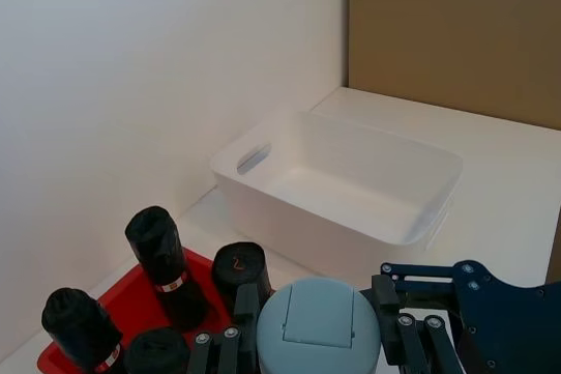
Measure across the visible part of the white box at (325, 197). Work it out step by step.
Physical size ~ 21.8 cm
Endpoints: (303, 265), (351, 123)
Size in the image = sqrt((351 - 303)**2 + (265 - 123)**2) = 150 px
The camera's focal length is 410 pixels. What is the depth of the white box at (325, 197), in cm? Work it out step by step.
Depth = focal length * physical size / size in the image = 410 * 21.8 / 150 = 59.6 cm
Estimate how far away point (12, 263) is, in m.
0.44
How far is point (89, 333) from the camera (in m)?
0.33
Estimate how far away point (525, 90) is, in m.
0.77
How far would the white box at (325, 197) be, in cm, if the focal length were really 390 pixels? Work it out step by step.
Depth = focal length * physical size / size in the image = 390 * 21.8 / 150 = 56.7 cm
